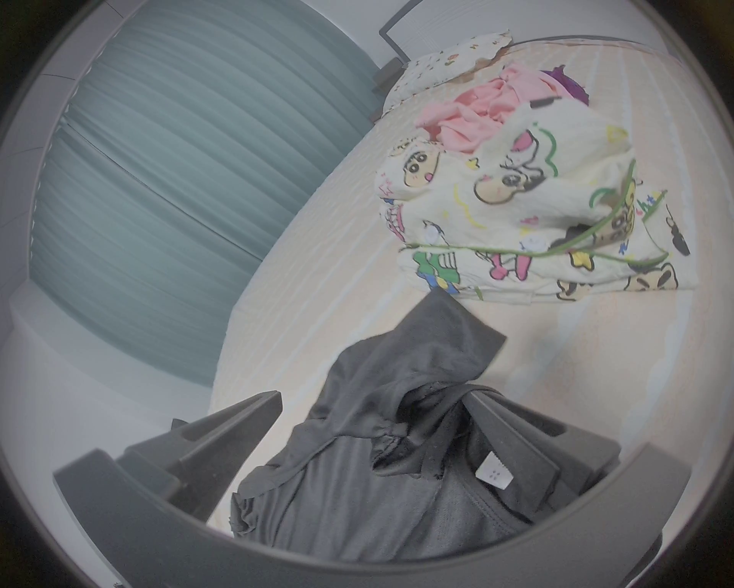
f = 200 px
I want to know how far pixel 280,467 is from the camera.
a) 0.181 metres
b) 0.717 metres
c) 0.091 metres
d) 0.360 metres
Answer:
a
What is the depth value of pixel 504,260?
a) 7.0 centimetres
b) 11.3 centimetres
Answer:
b
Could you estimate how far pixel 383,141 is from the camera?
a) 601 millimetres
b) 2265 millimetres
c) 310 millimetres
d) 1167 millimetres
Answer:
a
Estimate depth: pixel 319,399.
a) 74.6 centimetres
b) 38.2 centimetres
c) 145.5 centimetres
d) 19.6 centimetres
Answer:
d
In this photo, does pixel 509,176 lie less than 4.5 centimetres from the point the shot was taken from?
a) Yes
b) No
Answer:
b
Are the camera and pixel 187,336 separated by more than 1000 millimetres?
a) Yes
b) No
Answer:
a
